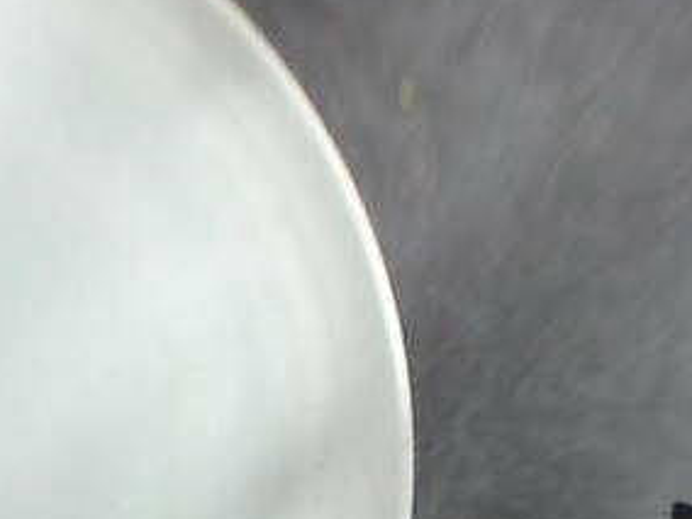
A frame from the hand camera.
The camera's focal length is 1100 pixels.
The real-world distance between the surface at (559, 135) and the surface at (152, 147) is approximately 69 millimeters.
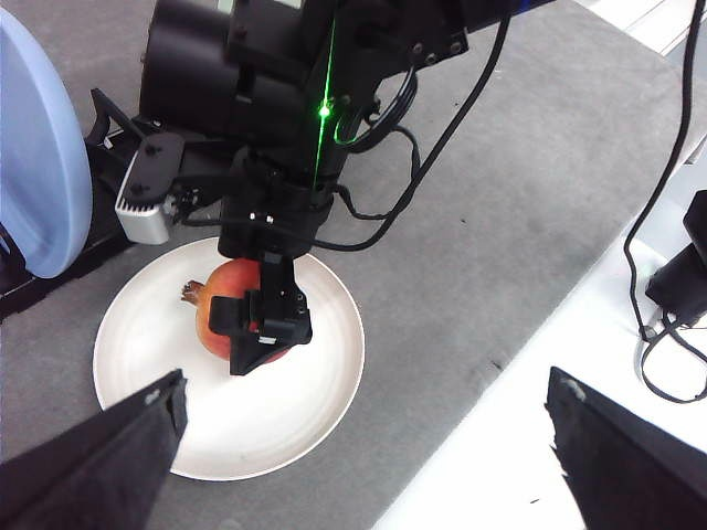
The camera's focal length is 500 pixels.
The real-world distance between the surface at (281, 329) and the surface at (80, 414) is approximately 177 millimeters.
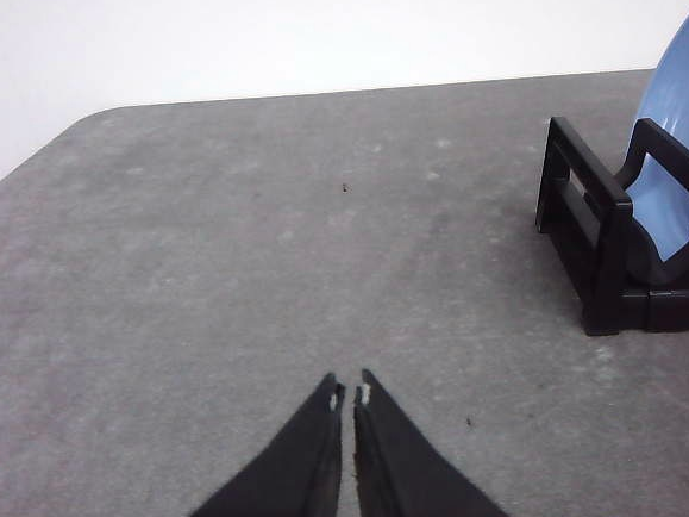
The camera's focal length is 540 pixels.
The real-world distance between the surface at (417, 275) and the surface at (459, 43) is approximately 422 millimeters.
